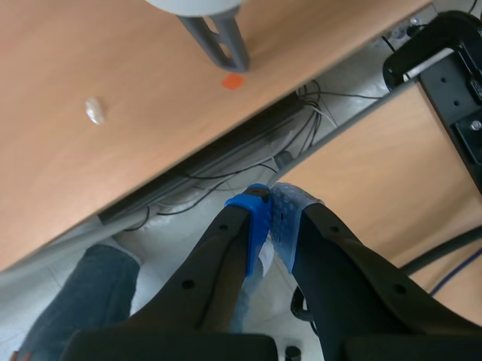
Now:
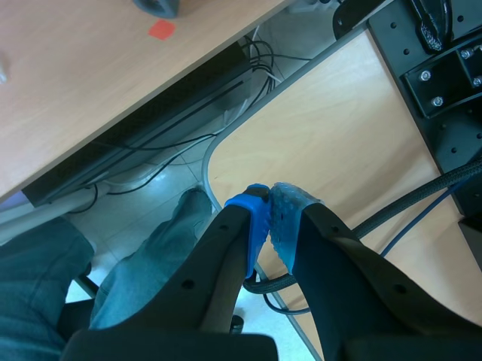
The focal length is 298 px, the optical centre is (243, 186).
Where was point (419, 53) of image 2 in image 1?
[470, 104]
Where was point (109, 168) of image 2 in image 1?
[167, 192]
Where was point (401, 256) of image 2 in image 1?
[452, 296]
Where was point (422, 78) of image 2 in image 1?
[473, 128]
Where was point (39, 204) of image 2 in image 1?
[107, 223]
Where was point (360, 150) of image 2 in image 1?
[410, 191]
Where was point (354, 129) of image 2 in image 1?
[404, 172]
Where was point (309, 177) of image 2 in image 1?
[360, 214]
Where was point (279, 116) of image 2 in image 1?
[333, 157]
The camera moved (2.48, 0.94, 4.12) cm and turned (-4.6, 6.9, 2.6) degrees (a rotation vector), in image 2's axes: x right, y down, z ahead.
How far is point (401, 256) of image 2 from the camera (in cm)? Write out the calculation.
Same point in image 1: (452, 296)
Lens distortion: small
With the camera's turn undone = (452, 296) rotated by (4.6, -6.9, -2.6) degrees = (402, 255)
Disparity in x = 402 − 401 = 1 px, too small to triangulate
Estimated depth ≈ 35.8 cm
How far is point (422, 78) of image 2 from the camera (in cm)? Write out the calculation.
Same point in image 1: (473, 128)
Lens distortion: small
With the camera's turn undone = (473, 128) rotated by (4.6, -6.9, -2.6) degrees = (421, 99)
Disparity in y = 99 − 78 = 21 px
Pixels from centre = 99 − 186 = -87 px
Depth = (focal length × move down − pixels from centre × move ahead) / disparity = (298 × 0.94 − (-87) × 4.12) / 21 = (280.12 − (-358.44)) / 21 = 638.56 / 21 = 30.4 cm
